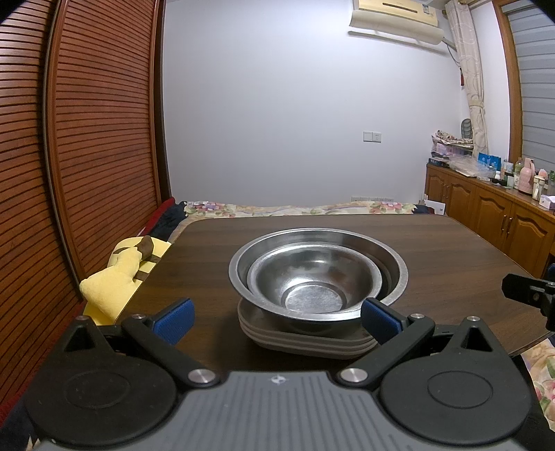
The small steel bowl — depth in cm? It may not be in the frame, in which case answer n/a.
28.1 cm.

Now find how far pixel column 255, row 24 is from the dark wooden table @ column 451, row 257. Report lengths in cm. It may not be in the frame, in which case answer n/a.
235.6 cm.

Depth to the yellow plush toy, please. Report lengths in cm. It may not be in the frame, in which case answer n/a.
46.7 cm.

Say which is nearer to the lens: pixel column 428, row 101 or pixel column 495, row 184.
Pixel column 495, row 184.

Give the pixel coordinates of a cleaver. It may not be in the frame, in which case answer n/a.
n/a

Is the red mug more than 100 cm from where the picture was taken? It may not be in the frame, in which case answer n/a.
n/a

Find a larger steel bowl and give the pixel. It may not be in the frame, in which case answer n/a.
column 389, row 258

